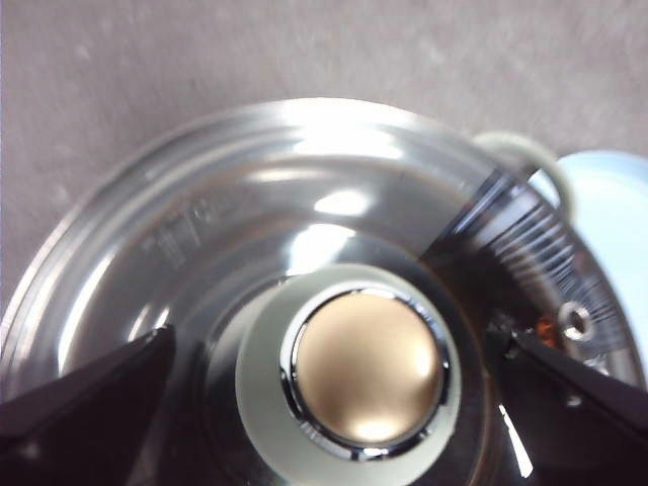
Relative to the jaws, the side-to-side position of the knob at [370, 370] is 0.01 m to the right.
